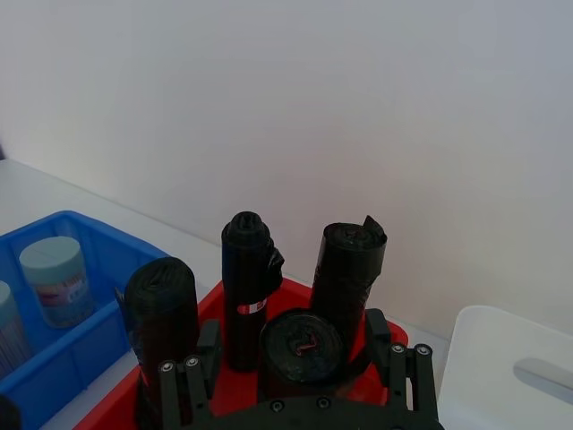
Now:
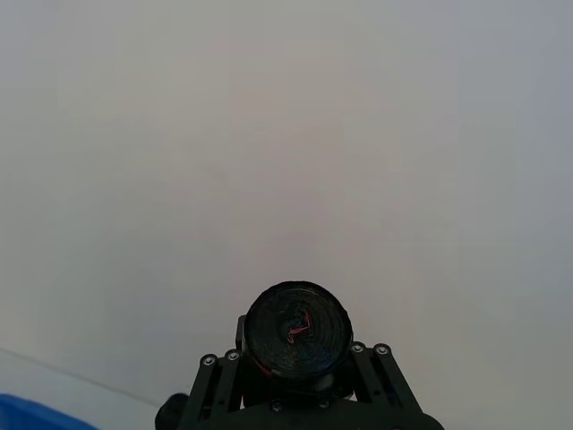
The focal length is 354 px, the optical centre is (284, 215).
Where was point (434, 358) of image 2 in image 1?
[554, 205]
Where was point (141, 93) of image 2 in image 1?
out of view
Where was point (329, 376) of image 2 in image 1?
on the gripper
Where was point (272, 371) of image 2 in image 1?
on the gripper
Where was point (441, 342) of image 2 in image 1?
[572, 185]
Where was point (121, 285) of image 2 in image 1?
[177, 113]
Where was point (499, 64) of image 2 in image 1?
out of view
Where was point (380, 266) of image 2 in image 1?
[510, 81]
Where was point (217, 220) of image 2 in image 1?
[292, 23]
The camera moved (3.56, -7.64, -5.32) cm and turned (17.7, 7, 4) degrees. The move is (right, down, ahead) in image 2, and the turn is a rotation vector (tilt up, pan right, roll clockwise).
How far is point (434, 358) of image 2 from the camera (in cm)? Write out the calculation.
In image 1: (554, 205)
Lens distortion: small
With the camera's turn undone = (554, 205) rotated by (-17.7, -7, -4) degrees = (500, 296)
Shift in x = 500 − 434 = 66 px
Pixels from centre = 500 − 284 = 216 px
Depth = (focal length × move right − pixels from centre × move ahead) ÷ shift = (354 × 3.56 − 216 × (-5.32)) ÷ 66 = (1260.24 − (-1149.12)) ÷ 66 = 2409.36 ÷ 66 = 36.5 cm
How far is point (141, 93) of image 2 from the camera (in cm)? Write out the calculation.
In image 1: out of view, so can't triangulate
Estimated depth ≈ 41.9 cm
